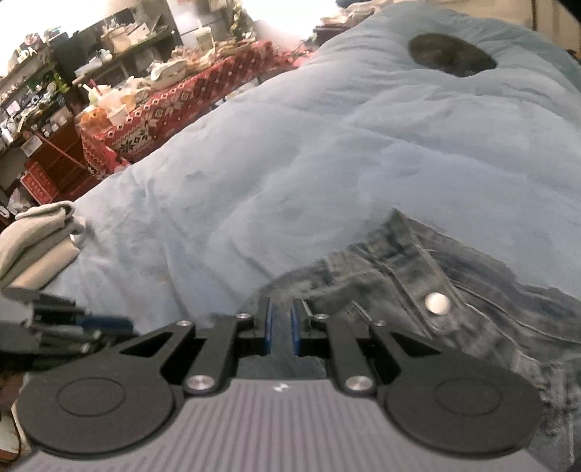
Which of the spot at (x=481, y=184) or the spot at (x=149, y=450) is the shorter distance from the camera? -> The spot at (x=149, y=450).
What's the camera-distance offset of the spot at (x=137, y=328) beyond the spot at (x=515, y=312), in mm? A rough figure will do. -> Roughly 80 mm.
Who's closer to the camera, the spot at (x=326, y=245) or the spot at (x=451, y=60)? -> The spot at (x=326, y=245).
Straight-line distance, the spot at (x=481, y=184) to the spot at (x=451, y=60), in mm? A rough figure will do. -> Roughly 611 mm.
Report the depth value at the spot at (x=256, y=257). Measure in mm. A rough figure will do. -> Roughly 257 mm.
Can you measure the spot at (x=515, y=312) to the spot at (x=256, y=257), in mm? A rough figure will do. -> Roughly 234 mm.
